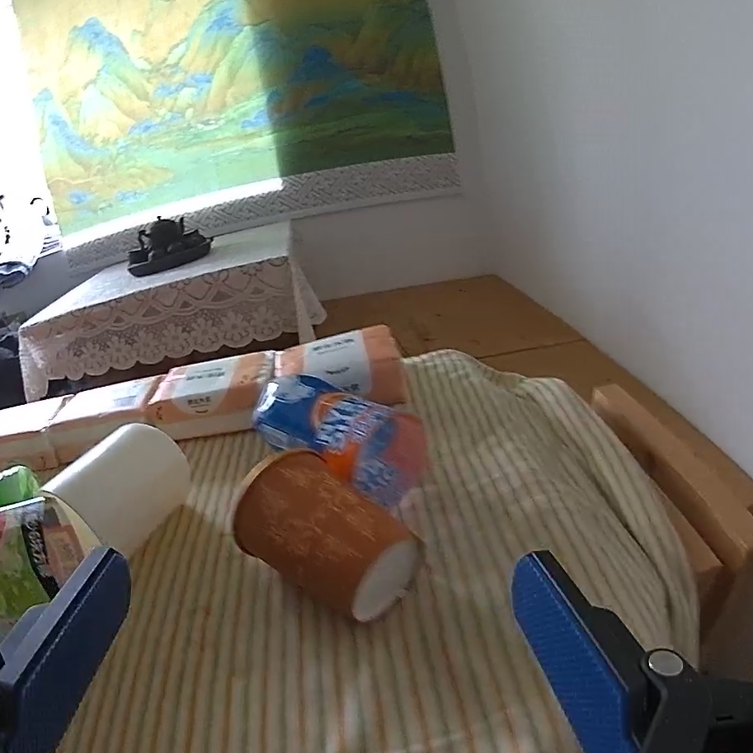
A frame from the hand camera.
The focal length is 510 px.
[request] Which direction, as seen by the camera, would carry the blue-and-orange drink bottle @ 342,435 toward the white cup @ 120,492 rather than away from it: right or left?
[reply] left
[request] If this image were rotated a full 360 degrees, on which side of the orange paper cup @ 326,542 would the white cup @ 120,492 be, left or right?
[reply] left
